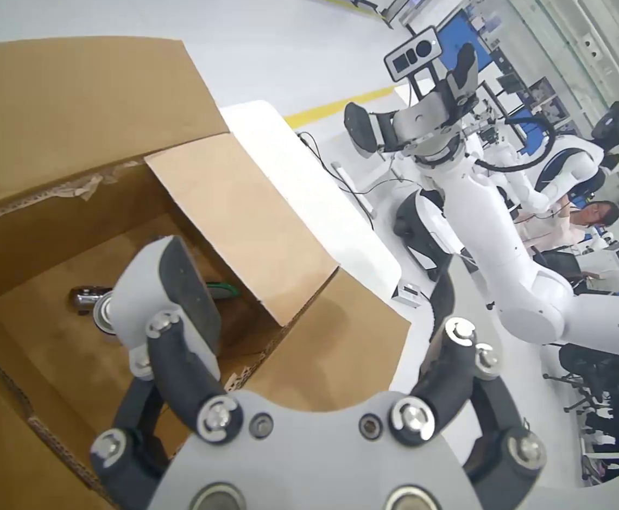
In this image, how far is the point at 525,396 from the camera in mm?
2349

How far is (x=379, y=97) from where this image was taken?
109.58 inches

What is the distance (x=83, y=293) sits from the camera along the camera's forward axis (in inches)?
11.52

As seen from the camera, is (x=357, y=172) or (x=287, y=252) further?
(x=357, y=172)

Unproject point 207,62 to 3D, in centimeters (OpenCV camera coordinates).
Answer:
(-61.1, -114.7, 147.0)

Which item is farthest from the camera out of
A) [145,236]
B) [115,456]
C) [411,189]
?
[411,189]

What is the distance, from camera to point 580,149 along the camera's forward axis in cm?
117.7

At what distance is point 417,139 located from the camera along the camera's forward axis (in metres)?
0.285

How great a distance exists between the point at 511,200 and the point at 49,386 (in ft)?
6.620

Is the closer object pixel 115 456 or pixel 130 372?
pixel 115 456

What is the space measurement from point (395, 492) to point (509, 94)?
5615 millimetres

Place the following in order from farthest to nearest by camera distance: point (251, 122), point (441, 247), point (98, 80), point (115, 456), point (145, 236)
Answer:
point (441, 247), point (251, 122), point (145, 236), point (98, 80), point (115, 456)

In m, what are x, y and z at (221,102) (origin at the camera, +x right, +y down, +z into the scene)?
(-0.504, -0.871, 1.430)

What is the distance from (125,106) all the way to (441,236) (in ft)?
5.885

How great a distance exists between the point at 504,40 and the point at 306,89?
533.8 cm

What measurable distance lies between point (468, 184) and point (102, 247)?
508 mm

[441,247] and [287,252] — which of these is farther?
[441,247]

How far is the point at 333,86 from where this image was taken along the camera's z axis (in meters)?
2.266

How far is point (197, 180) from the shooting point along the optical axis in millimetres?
283

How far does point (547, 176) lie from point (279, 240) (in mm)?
1686

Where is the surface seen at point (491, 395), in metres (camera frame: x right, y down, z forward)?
(0.053, 0.042, 0.073)

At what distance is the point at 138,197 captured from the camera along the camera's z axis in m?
0.303

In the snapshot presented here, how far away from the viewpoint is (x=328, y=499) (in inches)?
1.92
